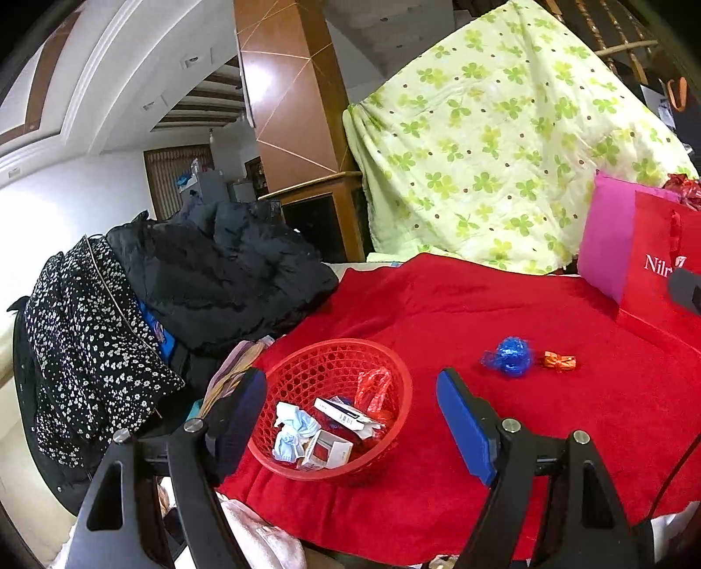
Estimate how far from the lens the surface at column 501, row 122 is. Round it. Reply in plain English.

The surface at column 501, row 122 sits about 32 in away.

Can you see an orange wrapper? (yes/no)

Yes

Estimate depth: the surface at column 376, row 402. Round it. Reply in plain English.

That's 14 in.

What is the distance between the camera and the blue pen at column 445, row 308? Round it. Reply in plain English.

I can't find the blue pen in this picture.

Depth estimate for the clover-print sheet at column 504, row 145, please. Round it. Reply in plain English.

The clover-print sheet at column 504, row 145 sits about 34 in away.

